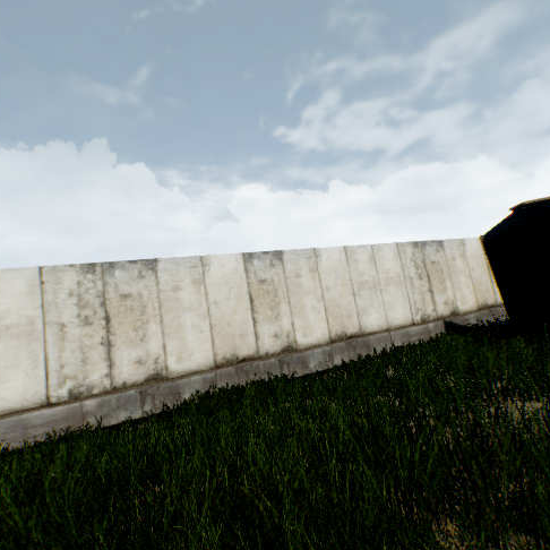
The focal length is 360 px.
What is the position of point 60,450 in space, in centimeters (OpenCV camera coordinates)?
(-350, 286, 599)

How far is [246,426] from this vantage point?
594 cm

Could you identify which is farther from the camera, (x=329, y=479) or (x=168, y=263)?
(x=168, y=263)

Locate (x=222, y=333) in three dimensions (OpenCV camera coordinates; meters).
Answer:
(-1.39, 1.51, 9.59)

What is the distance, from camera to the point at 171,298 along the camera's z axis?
9093 millimetres

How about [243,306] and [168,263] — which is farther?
[243,306]

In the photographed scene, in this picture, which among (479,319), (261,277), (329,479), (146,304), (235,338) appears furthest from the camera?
(479,319)

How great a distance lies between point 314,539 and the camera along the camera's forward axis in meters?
2.96

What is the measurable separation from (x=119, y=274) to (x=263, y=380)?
176 inches

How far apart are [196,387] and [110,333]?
2443 mm

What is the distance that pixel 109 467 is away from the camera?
16.9 ft

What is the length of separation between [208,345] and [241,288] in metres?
1.78

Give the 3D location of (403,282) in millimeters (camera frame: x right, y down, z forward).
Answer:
(4539, 233, 13030)

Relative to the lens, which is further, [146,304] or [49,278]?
[146,304]

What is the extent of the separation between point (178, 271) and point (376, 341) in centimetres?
674

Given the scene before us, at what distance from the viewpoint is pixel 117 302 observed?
8475 millimetres

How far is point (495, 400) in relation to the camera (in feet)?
21.1

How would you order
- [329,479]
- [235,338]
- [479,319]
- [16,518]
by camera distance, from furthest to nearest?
[479,319] > [235,338] > [16,518] > [329,479]

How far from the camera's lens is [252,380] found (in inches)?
352

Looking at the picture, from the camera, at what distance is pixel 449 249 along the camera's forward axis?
47.7ft

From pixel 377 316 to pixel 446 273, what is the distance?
13.3 feet

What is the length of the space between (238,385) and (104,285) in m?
3.91

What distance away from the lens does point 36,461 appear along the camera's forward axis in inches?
223
